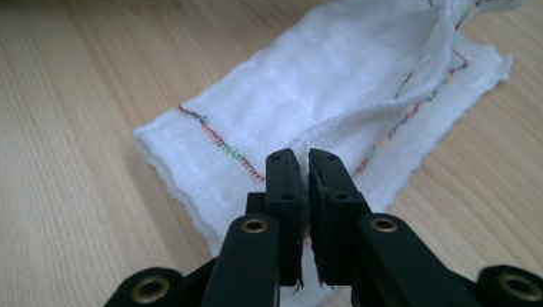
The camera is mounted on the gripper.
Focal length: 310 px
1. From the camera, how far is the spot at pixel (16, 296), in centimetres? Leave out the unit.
13
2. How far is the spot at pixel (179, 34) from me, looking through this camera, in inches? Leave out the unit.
9
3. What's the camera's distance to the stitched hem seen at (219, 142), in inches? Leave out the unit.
7
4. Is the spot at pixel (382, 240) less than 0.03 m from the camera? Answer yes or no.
no
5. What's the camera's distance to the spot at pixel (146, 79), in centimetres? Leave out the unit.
20
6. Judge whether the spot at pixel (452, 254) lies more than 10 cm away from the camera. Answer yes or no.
yes
